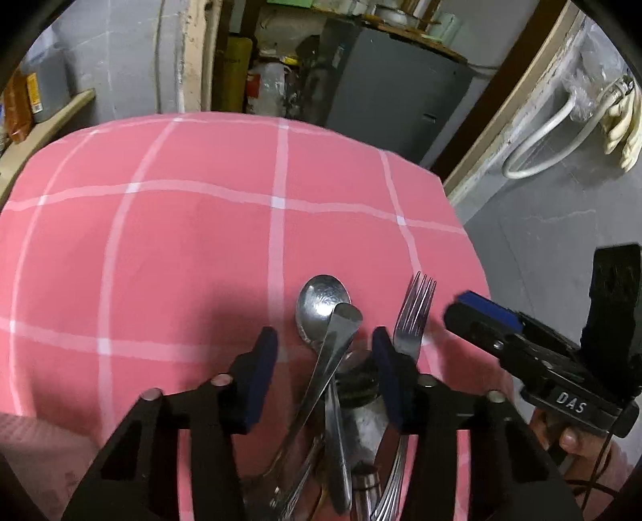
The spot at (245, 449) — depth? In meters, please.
0.096 m

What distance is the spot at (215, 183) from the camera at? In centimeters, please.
14.8 cm

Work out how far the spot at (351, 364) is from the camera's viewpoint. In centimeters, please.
13.1 cm

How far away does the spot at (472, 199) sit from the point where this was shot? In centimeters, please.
62.4 cm

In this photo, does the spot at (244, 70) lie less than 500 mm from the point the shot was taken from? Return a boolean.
False

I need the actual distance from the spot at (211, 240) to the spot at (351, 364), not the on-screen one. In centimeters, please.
10.8 cm

